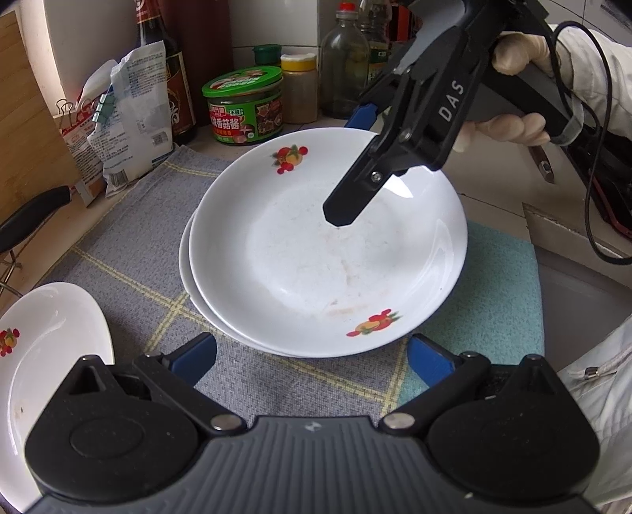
From the camera, how far is the point at 226,289? A rough figure will do.
=> Roughly 17 cm from the viewpoint.
Estimate the distance from the camera to the top plate @ 328,252. A rough figure will do.
=> I'd estimate 20 cm.
The point at 505,286 is it farther from camera than the point at 318,28?
=> no
Please identify which of the point at 209,313 and the point at 303,179 is nearest the camera.
=> The point at 209,313.
